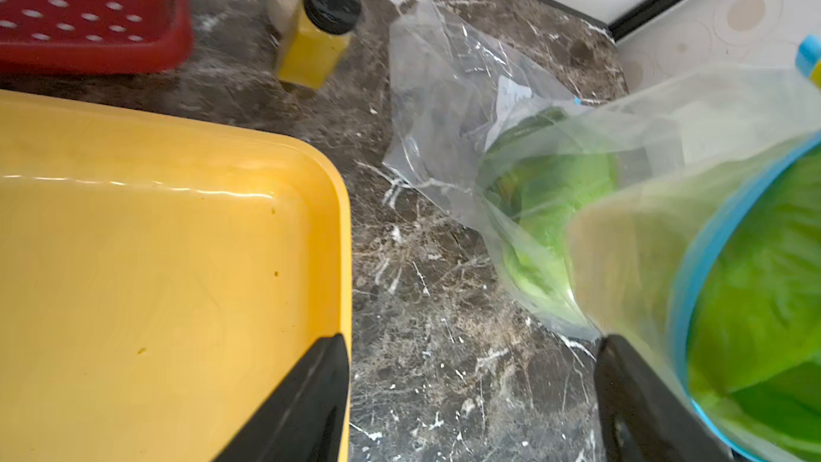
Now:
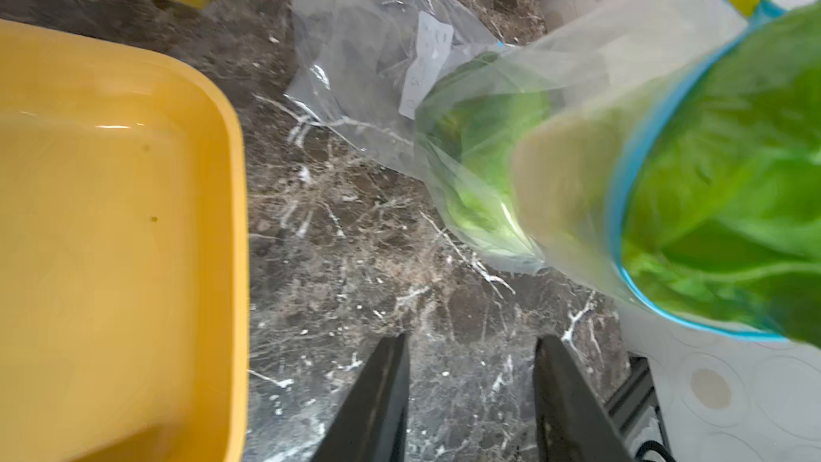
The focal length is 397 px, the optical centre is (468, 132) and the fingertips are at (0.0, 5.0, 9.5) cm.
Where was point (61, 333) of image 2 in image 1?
[205, 371]
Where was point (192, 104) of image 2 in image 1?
[311, 176]
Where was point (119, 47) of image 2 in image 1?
[259, 133]
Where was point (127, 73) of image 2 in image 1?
[263, 153]
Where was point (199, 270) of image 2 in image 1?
[310, 323]
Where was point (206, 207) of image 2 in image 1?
[317, 266]
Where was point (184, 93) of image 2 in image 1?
[305, 167]
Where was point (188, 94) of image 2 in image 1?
[308, 169]
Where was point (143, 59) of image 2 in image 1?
[276, 142]
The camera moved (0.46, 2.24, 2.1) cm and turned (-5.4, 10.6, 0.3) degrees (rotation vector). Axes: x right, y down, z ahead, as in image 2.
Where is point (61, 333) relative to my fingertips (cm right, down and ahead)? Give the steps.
In image 1: (205, 371)
Lens distortion: small
Corrected for the turn = (205, 371) rotated by (5.4, -10.6, -0.3) degrees = (104, 356)
Parallax in x = 104 - 61 = 43 px
Pixels from centre = 104 - 468 = -364 px
Depth = (focal length * move right - pixels from centre * move ahead) / parallax = (397 * 0.46 - (-364) * 2.1) / 43 = (182.62 - (-764.4)) / 43 = 947.02 / 43 = 22.0 cm
Right of the camera ≈ -22.7 cm
Down from the camera ≈ 10.5 cm
Offset = (right, down, depth) - fingertips = (-22.7, 10.5, 22.0) - (0.0, 5.0, 9.5) = (-22.7, 5.5, 12.5) cm
Is that point where the fingertips would close? no
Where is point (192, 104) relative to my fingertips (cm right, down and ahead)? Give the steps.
In image 1: (311, 176)
Lens distortion: small, but non-square pixels can throw off triangulation
Depth by eye ≈ 25.6 cm
Right of the camera = (x - centre x) * depth / focal length = (192 - 468) * 25.6 / 397 = -17.8 cm
Down from the camera = (y - centre y) * depth / focal length = (104 - 132) * 25.6 / 397 = -1.8 cm
Offset = (right, down, depth) - fingertips = (-17.8, -1.8, 25.6) - (0.0, 5.0, 9.5) = (-17.8, -6.8, 16.1) cm
Is that point where the fingertips would close? no
